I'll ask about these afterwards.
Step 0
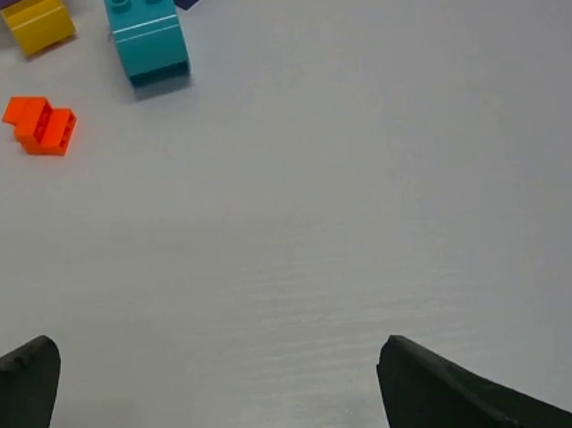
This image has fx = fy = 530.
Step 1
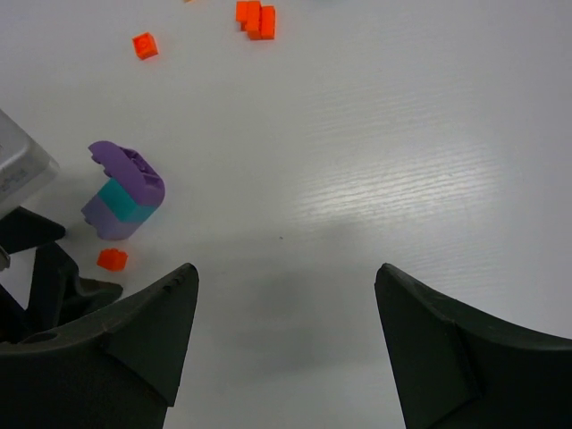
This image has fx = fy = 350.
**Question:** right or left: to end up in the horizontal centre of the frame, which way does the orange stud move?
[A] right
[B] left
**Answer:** [A] right

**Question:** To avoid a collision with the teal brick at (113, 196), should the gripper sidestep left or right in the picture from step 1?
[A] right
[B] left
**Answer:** [A] right

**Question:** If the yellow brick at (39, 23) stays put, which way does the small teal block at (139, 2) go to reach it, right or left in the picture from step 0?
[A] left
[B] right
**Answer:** [A] left

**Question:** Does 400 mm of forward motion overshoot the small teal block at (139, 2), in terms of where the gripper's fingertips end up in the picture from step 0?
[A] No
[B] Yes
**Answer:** [B] Yes

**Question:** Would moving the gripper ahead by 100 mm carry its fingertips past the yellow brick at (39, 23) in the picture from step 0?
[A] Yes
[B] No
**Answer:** [B] No

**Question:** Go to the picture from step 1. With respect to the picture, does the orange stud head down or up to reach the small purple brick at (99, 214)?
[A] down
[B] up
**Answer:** [A] down

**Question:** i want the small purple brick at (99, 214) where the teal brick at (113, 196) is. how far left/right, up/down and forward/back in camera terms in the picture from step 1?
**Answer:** 13 mm to the right, 14 mm up, 2 mm back

